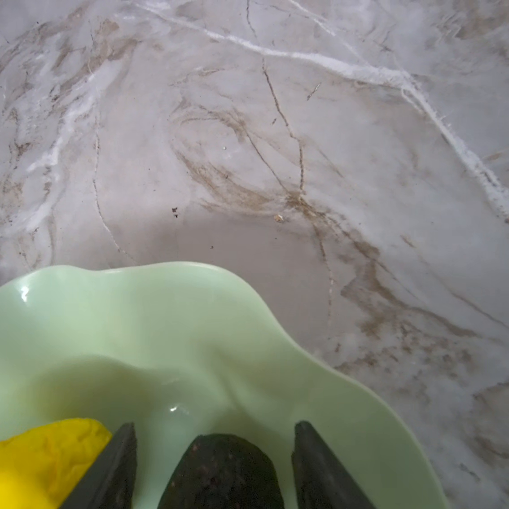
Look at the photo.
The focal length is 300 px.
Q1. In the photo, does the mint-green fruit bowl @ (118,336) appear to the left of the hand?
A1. Yes.

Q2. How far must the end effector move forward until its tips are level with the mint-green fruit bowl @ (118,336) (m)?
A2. The mint-green fruit bowl @ (118,336) is 0.040 metres ahead.

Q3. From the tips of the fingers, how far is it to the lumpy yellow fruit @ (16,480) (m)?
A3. approx 0.066 metres

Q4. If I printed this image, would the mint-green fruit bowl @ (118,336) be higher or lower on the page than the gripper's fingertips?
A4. In the image, the mint-green fruit bowl @ (118,336) appears higher than the gripper's fingertips.

